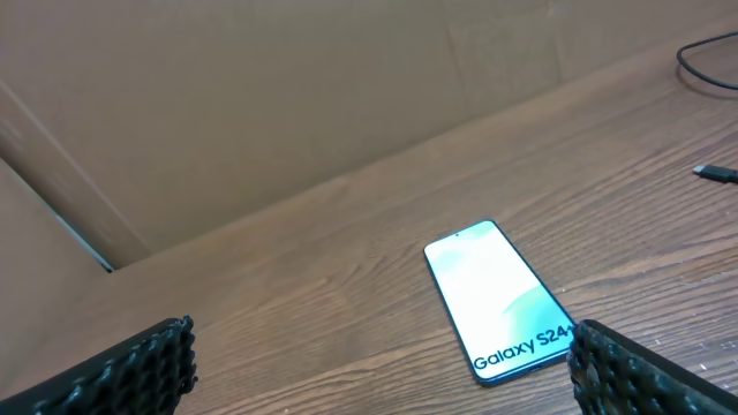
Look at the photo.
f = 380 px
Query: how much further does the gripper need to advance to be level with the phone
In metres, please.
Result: 0.130 meters or so.
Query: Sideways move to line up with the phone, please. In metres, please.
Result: Roughly 0.102 meters to the right.
